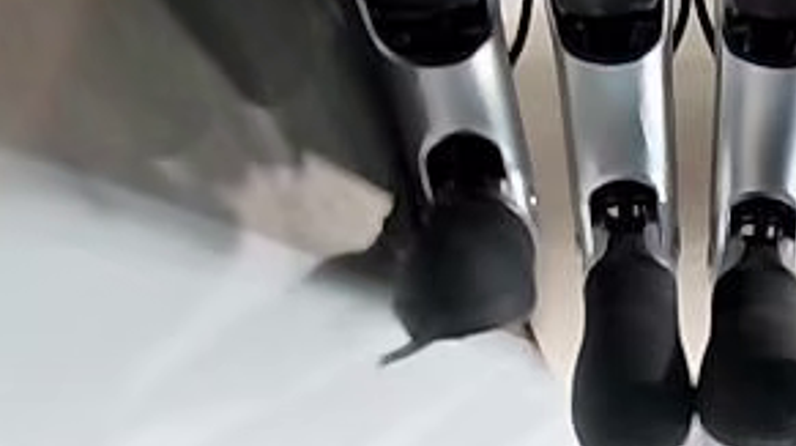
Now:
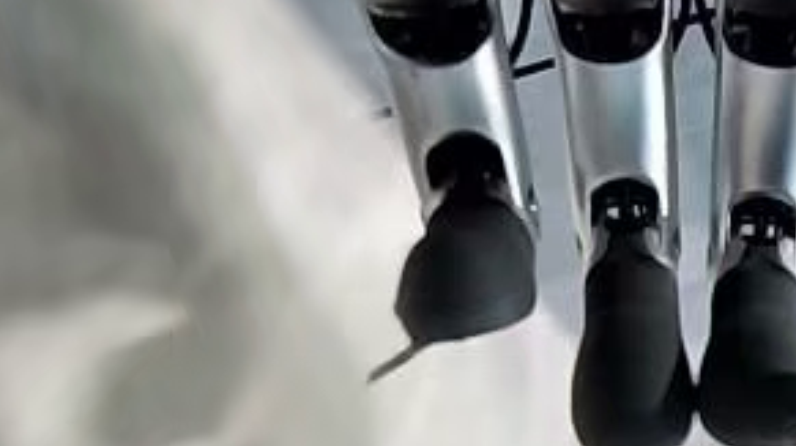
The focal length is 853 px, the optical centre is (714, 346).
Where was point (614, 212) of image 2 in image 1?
on the gripper
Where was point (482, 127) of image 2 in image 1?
on the gripper
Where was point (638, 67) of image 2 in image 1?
on the gripper
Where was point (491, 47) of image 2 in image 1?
on the gripper
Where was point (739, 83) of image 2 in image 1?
on the gripper
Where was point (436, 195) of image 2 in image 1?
on the gripper
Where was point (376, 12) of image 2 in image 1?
on the gripper
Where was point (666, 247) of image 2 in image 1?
on the gripper
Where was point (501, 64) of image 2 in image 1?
on the gripper
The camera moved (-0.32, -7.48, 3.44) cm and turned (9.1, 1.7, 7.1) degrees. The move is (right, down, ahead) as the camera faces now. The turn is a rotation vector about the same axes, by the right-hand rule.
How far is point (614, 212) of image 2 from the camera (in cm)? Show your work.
Same point in image 1: it moves with the camera, so can't triangulate
Depth ≈ 15.1 cm
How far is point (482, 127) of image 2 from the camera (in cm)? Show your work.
Same point in image 1: it moves with the camera, so can't triangulate
Depth ≈ 12.6 cm
